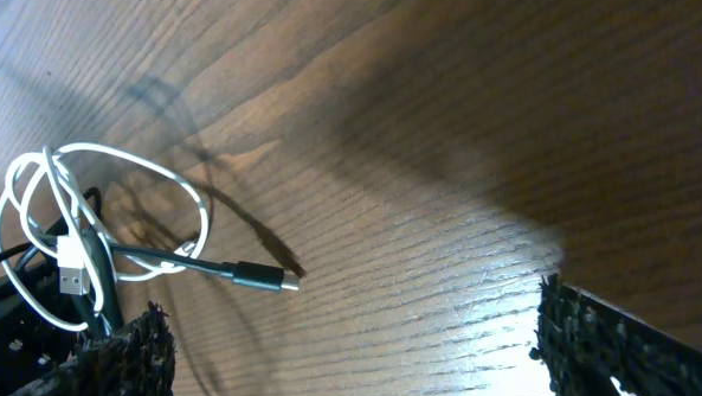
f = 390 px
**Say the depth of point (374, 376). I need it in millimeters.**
149 millimeters.

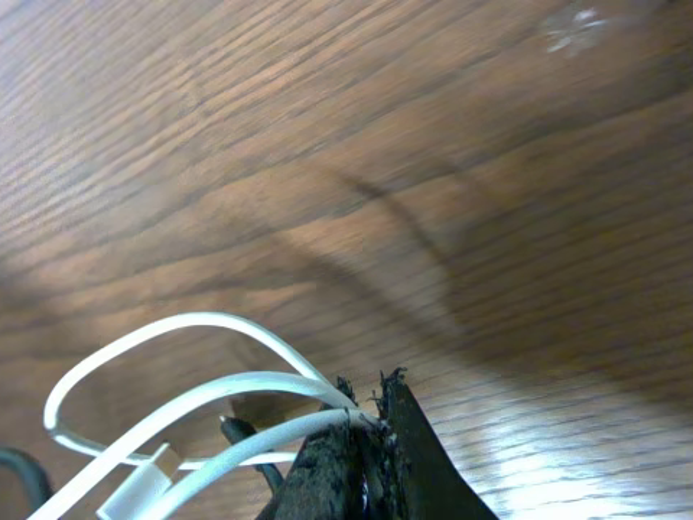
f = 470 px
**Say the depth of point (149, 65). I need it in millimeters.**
211 millimeters.

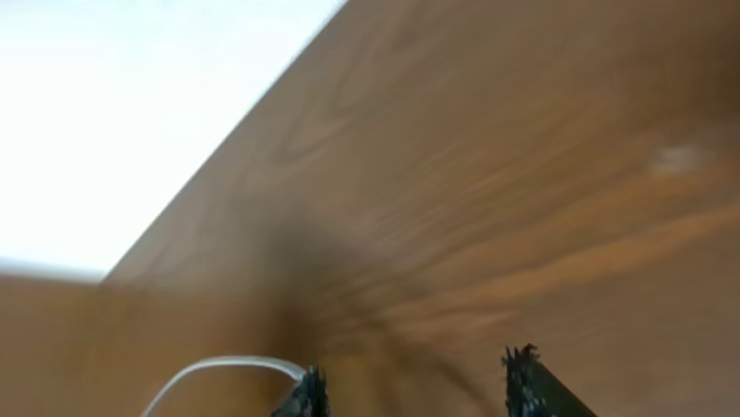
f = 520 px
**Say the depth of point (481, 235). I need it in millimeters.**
316 millimeters.

